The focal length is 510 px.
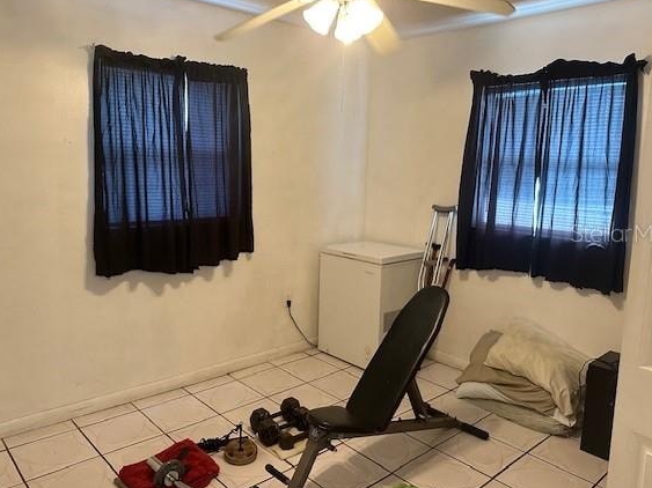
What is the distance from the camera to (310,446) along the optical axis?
2.24m

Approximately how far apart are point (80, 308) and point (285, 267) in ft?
4.99

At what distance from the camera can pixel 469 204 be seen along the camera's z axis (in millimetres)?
3634

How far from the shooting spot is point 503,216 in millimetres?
3521

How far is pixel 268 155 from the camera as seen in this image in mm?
3681

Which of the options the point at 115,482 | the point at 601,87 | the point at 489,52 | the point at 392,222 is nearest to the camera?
the point at 115,482

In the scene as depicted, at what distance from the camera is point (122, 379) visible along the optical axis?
10.5 feet

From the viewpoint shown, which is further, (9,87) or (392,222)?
(392,222)

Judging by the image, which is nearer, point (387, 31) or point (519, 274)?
point (387, 31)

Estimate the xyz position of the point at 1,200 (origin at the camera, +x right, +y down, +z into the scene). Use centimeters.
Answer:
(-169, -23, 260)

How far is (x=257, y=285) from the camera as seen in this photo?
3.80m

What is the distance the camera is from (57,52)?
269 centimetres

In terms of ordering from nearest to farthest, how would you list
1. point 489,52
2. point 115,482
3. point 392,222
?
point 115,482, point 489,52, point 392,222

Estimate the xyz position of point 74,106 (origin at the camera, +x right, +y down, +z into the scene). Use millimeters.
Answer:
(-1400, -764, 2780)

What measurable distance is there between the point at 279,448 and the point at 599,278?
2.11 metres

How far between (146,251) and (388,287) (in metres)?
1.70

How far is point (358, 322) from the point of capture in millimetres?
3859

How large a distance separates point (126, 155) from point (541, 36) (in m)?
2.69

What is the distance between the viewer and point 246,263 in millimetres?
3696

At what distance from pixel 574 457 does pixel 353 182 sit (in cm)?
251

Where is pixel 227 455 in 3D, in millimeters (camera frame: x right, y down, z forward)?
(-511, 1094, 2653)

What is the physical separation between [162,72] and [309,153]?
132 cm

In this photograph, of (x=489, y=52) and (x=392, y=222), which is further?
(x=392, y=222)
